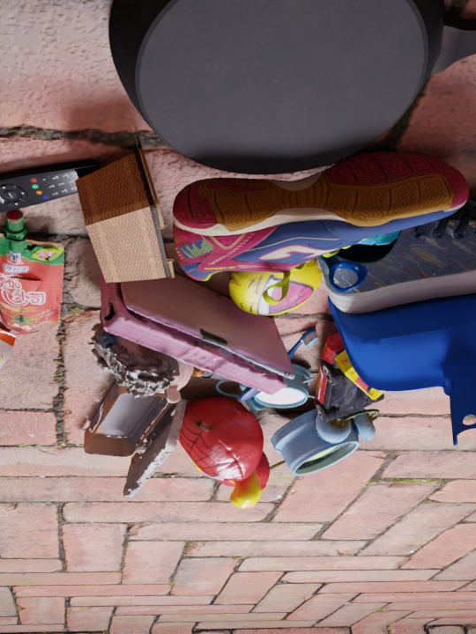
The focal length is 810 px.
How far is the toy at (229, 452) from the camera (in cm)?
108.7
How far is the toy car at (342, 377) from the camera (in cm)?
95.1
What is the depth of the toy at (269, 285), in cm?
79.5
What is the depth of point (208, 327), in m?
0.79
